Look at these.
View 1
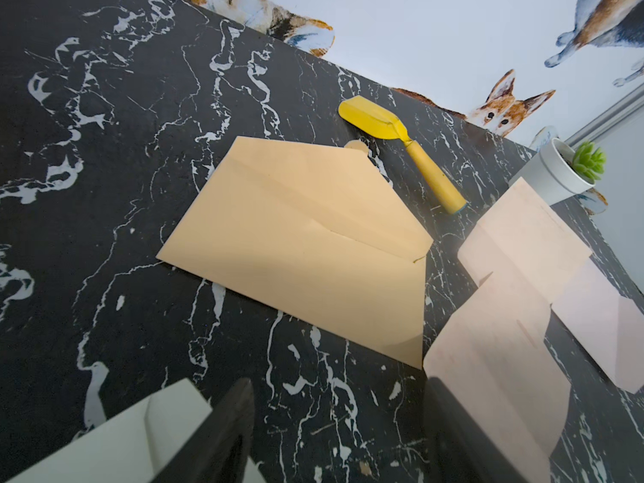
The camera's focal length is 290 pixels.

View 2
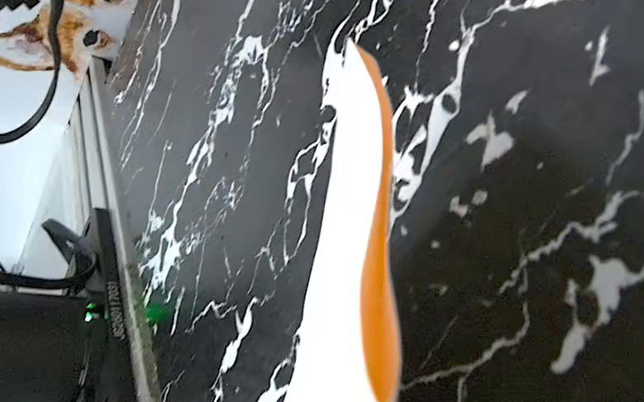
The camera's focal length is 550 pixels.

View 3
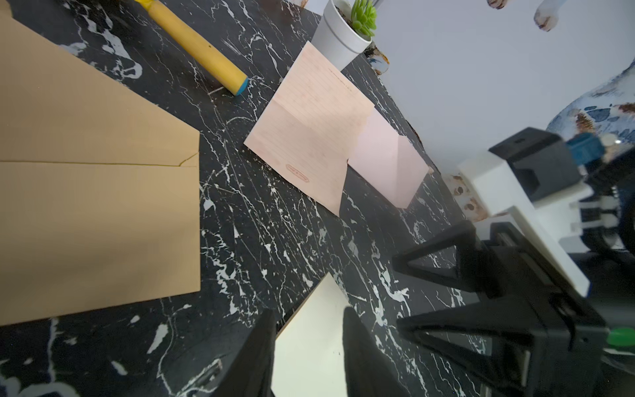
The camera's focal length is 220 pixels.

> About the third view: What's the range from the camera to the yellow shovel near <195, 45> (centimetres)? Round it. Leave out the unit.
22
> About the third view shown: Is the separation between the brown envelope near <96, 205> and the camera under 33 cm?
yes
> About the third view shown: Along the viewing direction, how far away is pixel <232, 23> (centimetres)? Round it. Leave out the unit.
32
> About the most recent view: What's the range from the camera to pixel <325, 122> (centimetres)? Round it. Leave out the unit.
33
